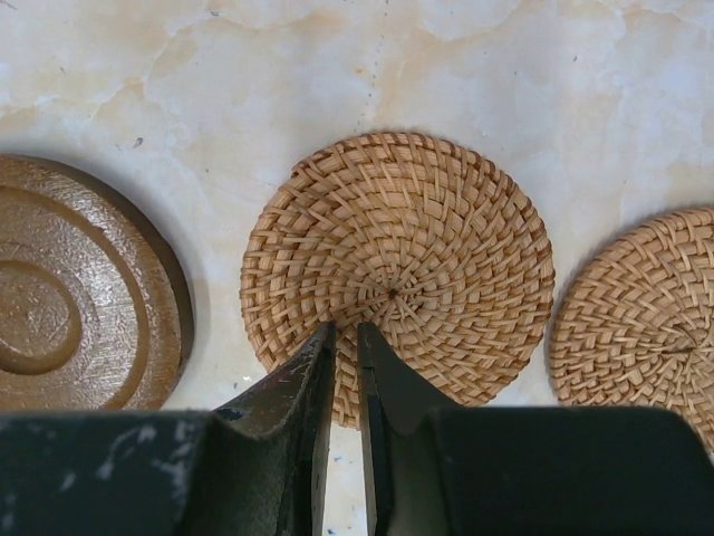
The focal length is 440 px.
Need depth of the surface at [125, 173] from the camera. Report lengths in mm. ~142 mm
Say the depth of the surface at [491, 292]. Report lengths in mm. ~147 mm
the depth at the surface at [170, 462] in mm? ~31 mm
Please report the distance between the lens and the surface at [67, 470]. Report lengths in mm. ~31 mm
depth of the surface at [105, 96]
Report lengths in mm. ~136 mm
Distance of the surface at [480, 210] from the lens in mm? ~141 mm
